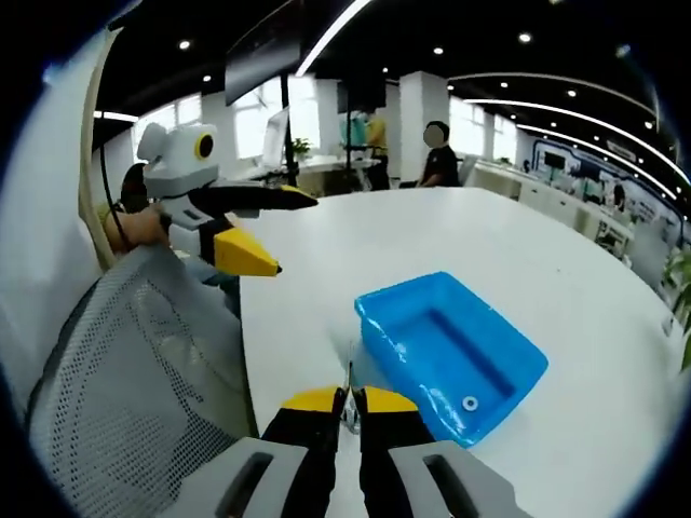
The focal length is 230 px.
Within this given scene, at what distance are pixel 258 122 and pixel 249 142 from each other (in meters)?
0.408

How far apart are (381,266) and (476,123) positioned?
5.853 metres

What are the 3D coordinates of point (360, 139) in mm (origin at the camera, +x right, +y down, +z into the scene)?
(90, -1082, 1587)

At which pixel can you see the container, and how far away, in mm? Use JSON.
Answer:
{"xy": [432, 325], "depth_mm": 251}

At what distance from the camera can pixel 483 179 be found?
270.2 centimetres

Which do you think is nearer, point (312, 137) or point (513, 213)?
point (513, 213)

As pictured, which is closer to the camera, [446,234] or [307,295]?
[307,295]

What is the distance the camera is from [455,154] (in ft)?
5.605

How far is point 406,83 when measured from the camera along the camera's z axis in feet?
9.159

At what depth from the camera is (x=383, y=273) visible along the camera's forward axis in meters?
0.354

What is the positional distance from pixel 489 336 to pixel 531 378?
68mm

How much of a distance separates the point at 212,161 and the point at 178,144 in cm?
5.1

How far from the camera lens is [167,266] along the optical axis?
7.52 inches

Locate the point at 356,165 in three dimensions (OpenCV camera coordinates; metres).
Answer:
(0.075, -1.022, 1.949)

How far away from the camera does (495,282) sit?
1.059 feet

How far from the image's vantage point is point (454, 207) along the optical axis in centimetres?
66.7

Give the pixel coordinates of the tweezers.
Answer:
(351,376)

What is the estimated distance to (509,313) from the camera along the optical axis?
259 mm

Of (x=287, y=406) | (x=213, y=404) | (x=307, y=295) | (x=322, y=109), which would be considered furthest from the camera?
(x=322, y=109)
